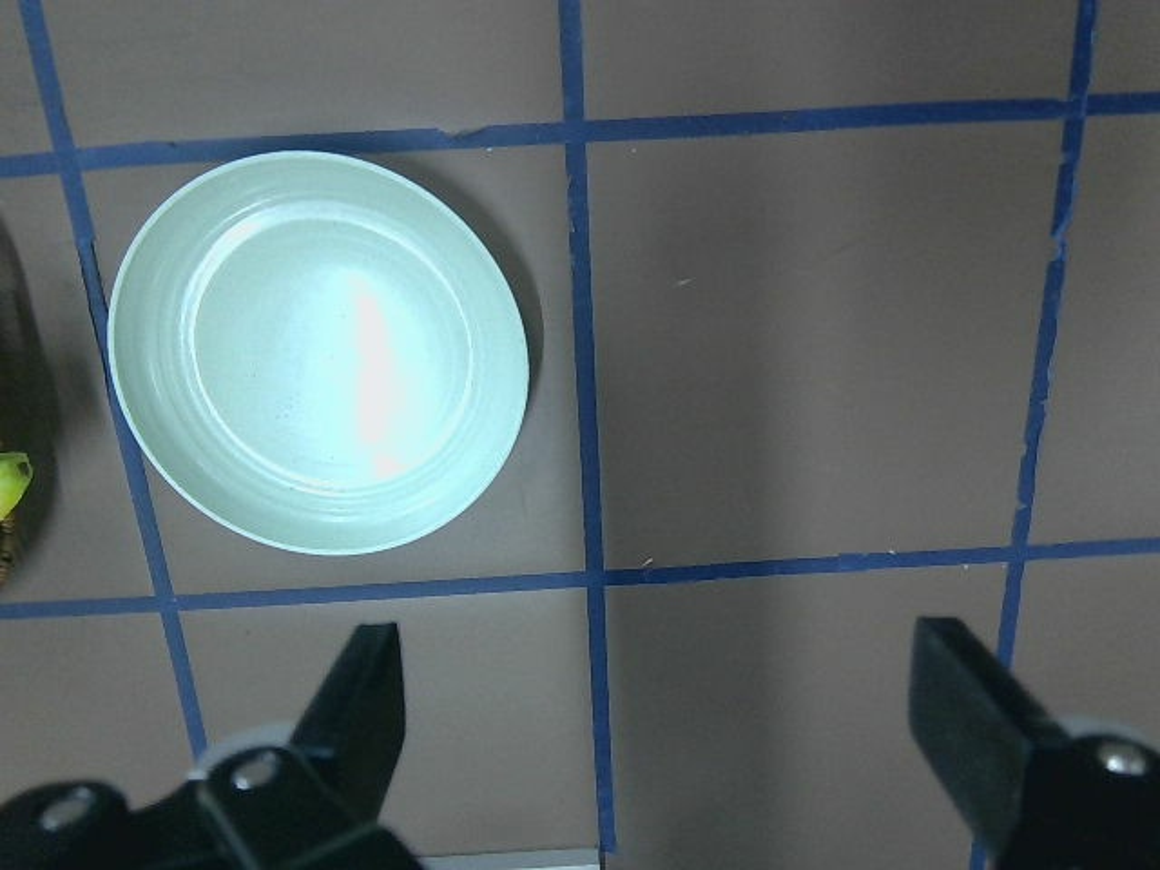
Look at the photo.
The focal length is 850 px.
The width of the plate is 19.8 cm.
